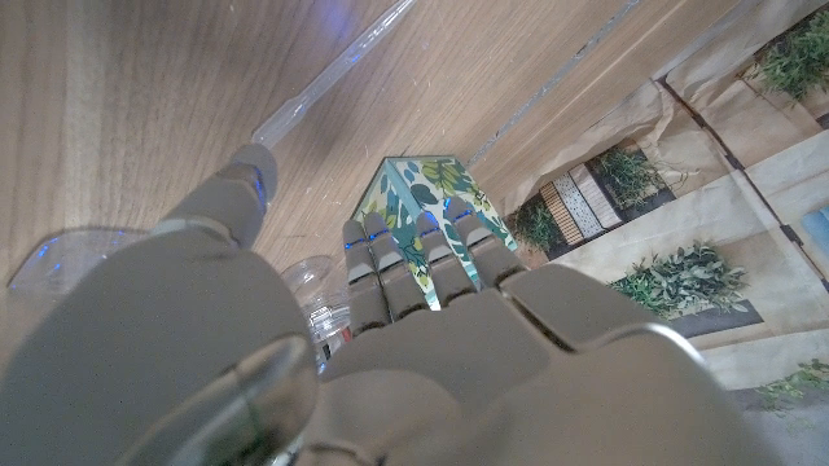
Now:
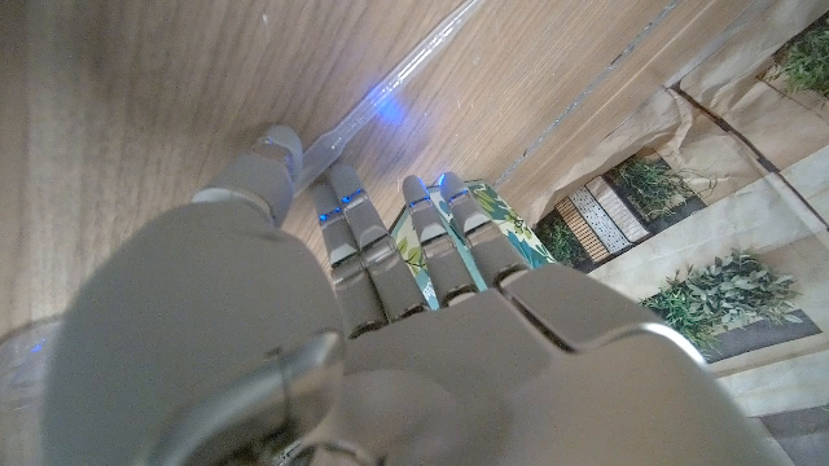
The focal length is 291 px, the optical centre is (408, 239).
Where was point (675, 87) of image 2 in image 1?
[662, 80]
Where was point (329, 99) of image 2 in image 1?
[291, 71]
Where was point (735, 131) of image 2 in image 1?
[709, 127]
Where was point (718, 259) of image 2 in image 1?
[681, 249]
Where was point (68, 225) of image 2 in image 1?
[91, 154]
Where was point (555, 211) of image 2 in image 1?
[538, 195]
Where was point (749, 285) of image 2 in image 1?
[705, 275]
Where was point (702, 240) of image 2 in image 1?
[668, 230]
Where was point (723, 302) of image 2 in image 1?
[681, 289]
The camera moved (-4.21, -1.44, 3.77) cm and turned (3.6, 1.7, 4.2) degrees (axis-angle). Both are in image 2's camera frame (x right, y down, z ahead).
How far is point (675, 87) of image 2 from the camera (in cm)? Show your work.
In image 1: (662, 80)
Lens distortion: small, but non-square pixels can throw off triangulation
Depth ≈ 45.6 cm
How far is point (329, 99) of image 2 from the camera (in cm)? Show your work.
In image 1: (291, 71)
Lens distortion: small, but non-square pixels can throw off triangulation
Depth ≈ 13.3 cm
